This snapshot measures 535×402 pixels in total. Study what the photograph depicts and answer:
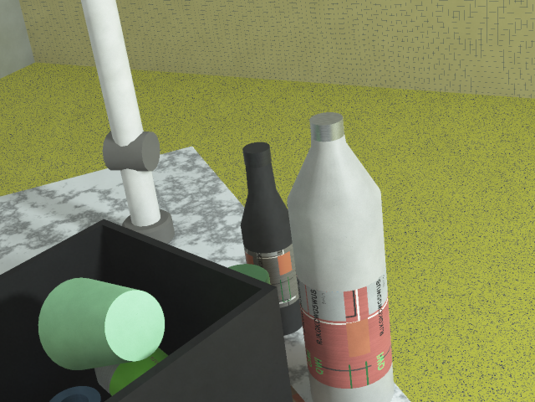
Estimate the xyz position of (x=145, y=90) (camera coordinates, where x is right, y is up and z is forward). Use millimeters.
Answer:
(-619, 556, 4221)

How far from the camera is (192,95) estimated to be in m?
4.076

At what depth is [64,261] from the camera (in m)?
0.894

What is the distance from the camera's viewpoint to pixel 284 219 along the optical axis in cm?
93.3

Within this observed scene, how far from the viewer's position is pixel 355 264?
767 millimetres

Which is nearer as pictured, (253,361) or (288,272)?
(253,361)

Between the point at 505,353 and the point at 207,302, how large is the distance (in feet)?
4.680

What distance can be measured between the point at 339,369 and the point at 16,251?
63.1 centimetres

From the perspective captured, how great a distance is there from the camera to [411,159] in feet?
10.275

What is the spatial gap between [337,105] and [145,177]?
2.623 metres

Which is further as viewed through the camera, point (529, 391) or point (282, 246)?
point (529, 391)

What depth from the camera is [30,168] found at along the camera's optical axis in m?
3.503

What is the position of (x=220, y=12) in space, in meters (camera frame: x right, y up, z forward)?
(-0.232, 0.924, 4.110)

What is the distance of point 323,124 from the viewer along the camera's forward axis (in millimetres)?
735

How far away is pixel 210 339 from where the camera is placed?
2.343ft

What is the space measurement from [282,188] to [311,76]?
1.125 meters

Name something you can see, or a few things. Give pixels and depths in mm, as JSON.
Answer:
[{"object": "cup", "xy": [99, 324], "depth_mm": 710}]

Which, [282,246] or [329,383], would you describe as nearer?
[329,383]
